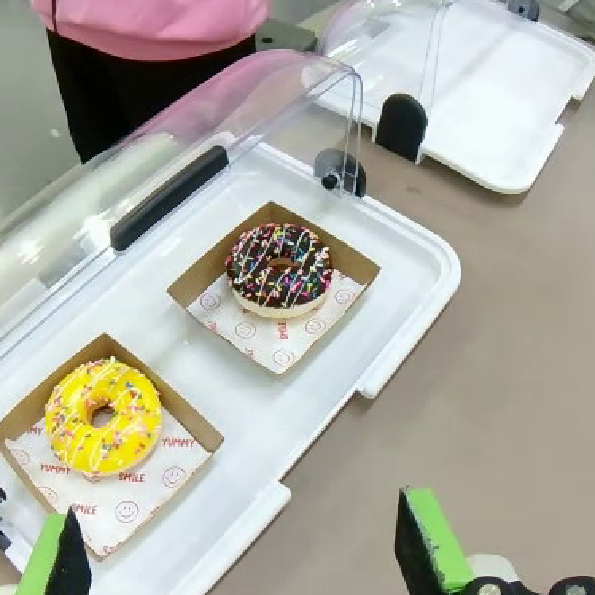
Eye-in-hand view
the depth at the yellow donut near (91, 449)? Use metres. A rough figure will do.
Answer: Approximately 0.42m.
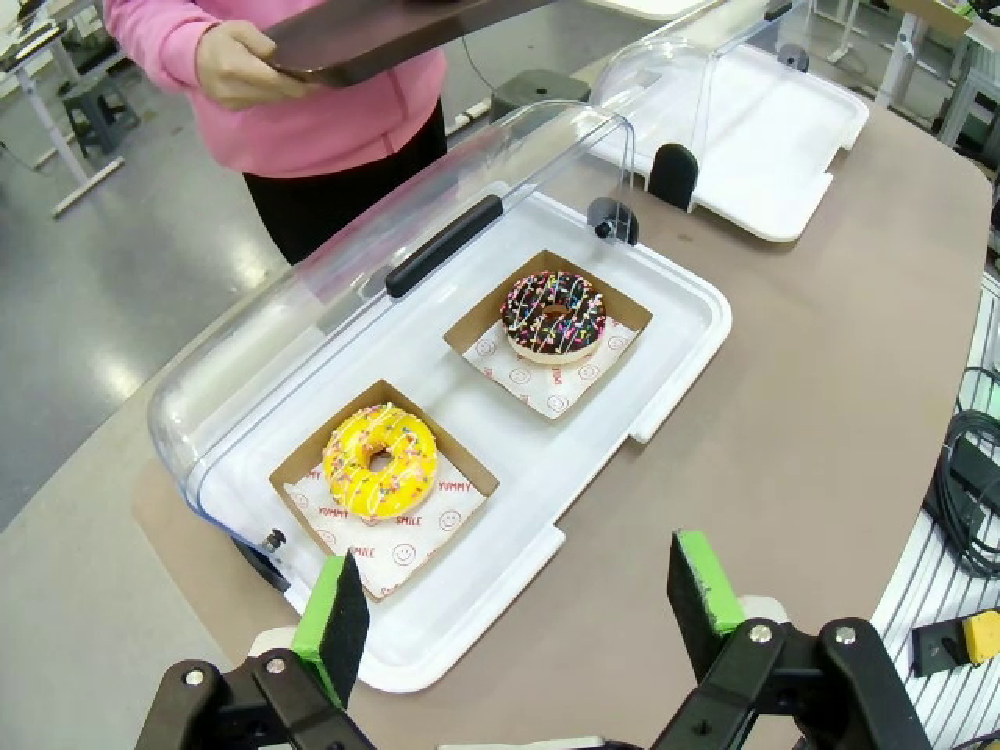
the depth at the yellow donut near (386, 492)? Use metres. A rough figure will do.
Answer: Approximately 0.42m.
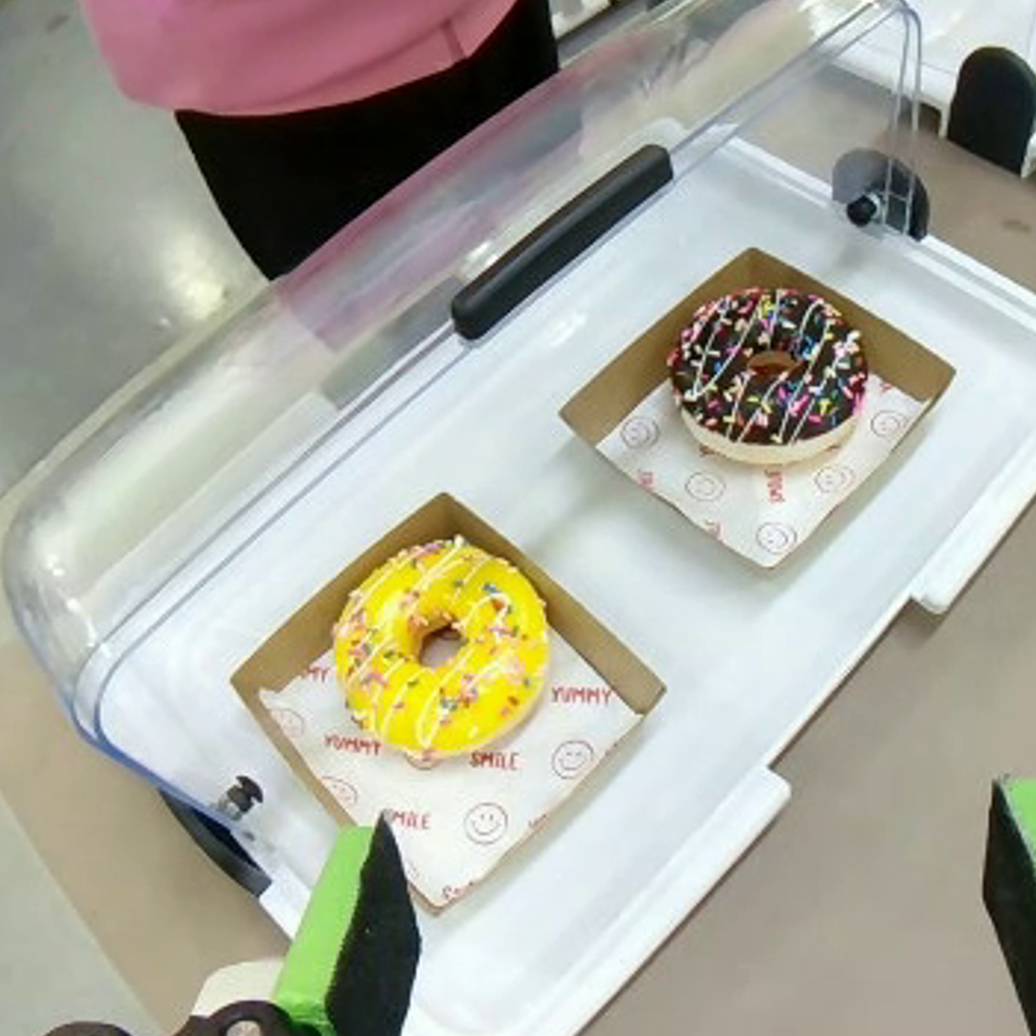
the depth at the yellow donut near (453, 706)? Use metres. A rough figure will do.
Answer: Approximately 0.42m.
